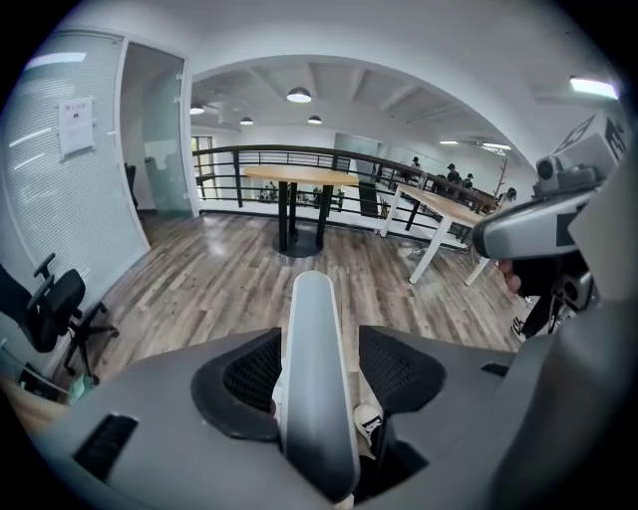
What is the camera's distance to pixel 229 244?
147.4cm

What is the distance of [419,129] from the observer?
15.246 feet

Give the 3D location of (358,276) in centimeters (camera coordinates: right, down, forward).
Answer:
(34.6, 19.7, 132.9)

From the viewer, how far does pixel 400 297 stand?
116.7 centimetres

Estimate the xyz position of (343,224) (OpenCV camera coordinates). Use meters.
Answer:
(0.332, -0.429, 2.102)

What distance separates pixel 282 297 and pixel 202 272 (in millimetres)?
763

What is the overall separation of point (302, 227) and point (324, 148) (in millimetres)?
1056

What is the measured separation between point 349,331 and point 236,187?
90.34 inches

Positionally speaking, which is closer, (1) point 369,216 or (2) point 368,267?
(2) point 368,267

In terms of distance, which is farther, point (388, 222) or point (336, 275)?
point (388, 222)

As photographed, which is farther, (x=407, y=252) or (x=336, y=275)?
(x=407, y=252)

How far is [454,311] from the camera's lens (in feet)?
3.51

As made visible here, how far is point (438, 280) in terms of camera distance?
1406 mm

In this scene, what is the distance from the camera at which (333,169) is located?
1.79 metres

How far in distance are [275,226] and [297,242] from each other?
48.7cm

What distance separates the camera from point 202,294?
3.089ft

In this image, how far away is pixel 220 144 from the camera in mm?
5474

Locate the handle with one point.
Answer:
[317, 370]
